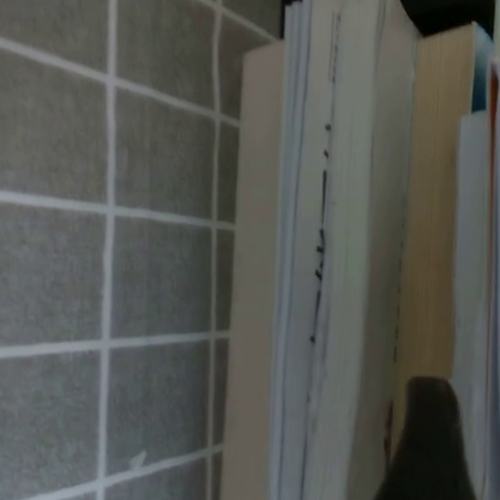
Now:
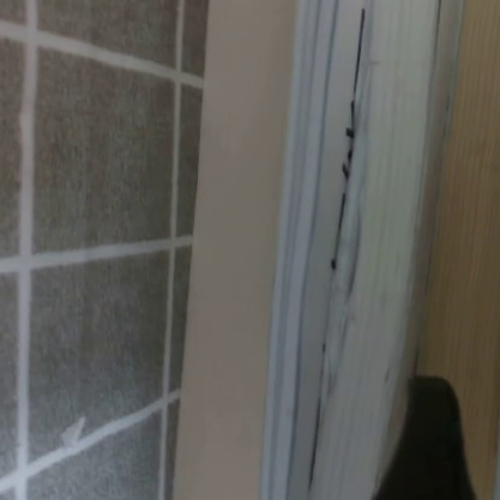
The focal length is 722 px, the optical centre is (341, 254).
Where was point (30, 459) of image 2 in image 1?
[107, 474]
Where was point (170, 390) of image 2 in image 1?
[214, 443]
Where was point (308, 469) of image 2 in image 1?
[298, 490]
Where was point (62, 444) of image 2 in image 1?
[130, 467]
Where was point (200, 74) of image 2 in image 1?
[232, 221]
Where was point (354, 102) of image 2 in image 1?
[322, 229]
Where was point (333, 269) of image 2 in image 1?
[313, 342]
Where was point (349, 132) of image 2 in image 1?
[319, 249]
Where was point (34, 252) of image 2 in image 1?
[111, 337]
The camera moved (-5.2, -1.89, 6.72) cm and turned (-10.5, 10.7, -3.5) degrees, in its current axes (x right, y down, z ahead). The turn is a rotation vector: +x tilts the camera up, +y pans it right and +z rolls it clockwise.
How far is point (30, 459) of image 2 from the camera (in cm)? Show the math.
In image 1: (107, 474)
Lens distortion: small
Corrected for the turn = (107, 474) rotated by (10.5, -10.7, 3.5) degrees = (-51, 328)
Parallax in y = 328 - 459 = -131 px
Pixels from centre = 328 - 254 = 74 px
Depth = (focal length * move down - pixels from centre * move ahead) / parallax = (722 * (-1.89) - 74 * 6.72) / (-131) = (-1364.58 - 497.28) / (-131) = -1861.86 / (-131) = 14.2 cm
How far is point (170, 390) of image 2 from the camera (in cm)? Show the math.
In image 1: (214, 443)
Lens distortion: small
Corrected for the turn = (214, 443) rotated by (10.5, -10.7, 3.5) degrees = (67, 300)
Parallax in x = 67 - 170 = -103 px
Pixels from centre = 67 - 341 = -274 px
Depth = (focal length * move right - pixels from centre * move ahead) / parallax = (722 * (-5.2) - (-274) * 6.72) / (-103) = (-3754.4 - (-1841.28)) / (-103) = -1913.12 / (-103) = 18.6 cm
